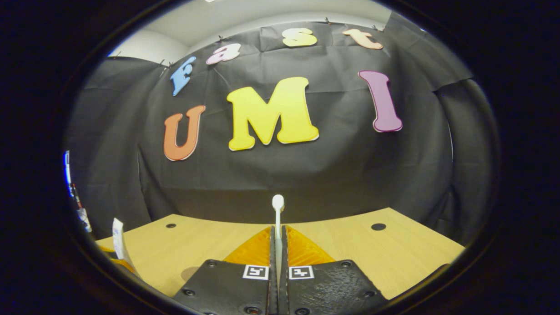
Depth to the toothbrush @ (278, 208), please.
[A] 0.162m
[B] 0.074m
[A] 0.162m
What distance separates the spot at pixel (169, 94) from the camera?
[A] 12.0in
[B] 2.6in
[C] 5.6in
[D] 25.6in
[D] 25.6in
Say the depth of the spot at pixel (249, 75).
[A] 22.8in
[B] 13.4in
[A] 22.8in
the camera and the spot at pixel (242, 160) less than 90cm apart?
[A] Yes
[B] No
[A] Yes
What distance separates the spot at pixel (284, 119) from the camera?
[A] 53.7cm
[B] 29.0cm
[A] 53.7cm
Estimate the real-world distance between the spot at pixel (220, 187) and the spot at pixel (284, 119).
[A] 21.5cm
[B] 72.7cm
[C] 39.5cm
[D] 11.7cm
[C] 39.5cm
